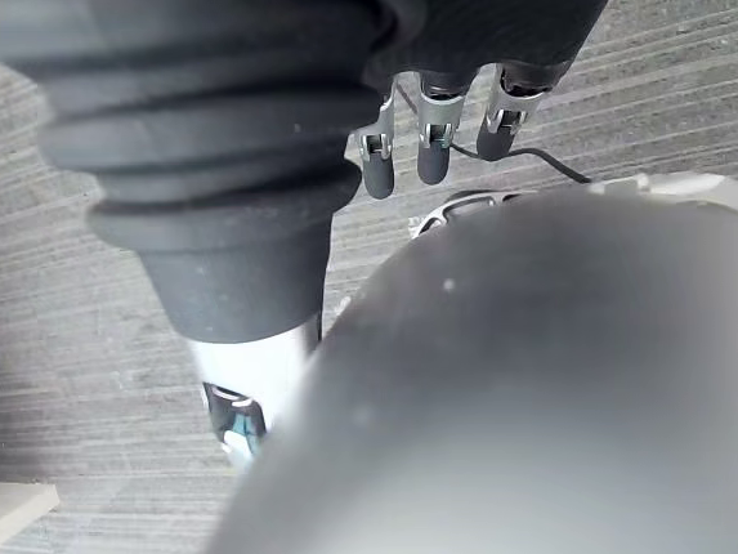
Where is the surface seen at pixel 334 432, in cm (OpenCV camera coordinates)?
(-0.6, 2.6, 6.3)

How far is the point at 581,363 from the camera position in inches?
2.49

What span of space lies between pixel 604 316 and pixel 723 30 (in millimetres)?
687

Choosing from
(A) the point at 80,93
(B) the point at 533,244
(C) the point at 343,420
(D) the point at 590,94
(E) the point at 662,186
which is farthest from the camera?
(D) the point at 590,94

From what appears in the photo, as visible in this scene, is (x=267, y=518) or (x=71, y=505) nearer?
(x=267, y=518)

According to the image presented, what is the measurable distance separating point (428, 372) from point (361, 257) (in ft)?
1.975

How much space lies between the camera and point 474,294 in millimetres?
80

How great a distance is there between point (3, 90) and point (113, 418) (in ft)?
2.351

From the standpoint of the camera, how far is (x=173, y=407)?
31.22 inches

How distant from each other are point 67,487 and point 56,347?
360mm

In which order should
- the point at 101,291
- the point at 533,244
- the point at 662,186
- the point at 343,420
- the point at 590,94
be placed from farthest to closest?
the point at 101,291 > the point at 590,94 > the point at 662,186 > the point at 533,244 > the point at 343,420

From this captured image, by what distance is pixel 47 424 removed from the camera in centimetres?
87.7

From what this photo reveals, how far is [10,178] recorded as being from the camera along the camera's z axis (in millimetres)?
807

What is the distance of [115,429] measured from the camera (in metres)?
0.834

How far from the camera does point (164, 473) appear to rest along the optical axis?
2.688ft

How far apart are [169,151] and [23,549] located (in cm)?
149.5

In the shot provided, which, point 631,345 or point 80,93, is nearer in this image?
point 80,93

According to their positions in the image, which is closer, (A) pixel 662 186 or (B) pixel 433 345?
(B) pixel 433 345

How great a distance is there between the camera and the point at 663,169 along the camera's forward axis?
0.561 m

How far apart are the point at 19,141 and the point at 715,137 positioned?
47.48 inches

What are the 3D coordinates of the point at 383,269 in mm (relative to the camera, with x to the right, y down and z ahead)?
(4, -2, 118)

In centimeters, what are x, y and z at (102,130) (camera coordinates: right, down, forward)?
(-2.9, -1.6, 4.2)

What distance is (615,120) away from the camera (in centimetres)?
56.0
